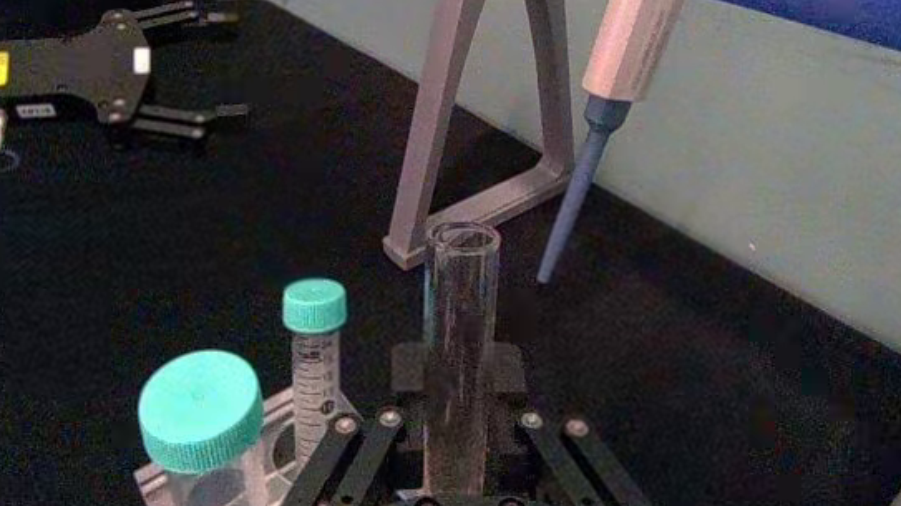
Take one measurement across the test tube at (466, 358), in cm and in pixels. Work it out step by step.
Actual size ≈ 1.4 cm
Opposite edges: (426, 357), (489, 360)
Apparent size = √((489 - 426)² + (360 - 357)²) = 63 px
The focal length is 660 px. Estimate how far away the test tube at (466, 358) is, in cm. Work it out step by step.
Depth = focal length · actual size / apparent size = 660 · 1.4 / 63 = 14.7 cm
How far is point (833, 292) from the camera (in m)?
0.387
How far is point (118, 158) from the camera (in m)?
0.531
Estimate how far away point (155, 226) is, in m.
0.456
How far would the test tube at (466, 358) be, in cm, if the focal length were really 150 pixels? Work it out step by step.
Depth = focal length · actual size / apparent size = 150 · 1.4 / 63 = 3.3 cm
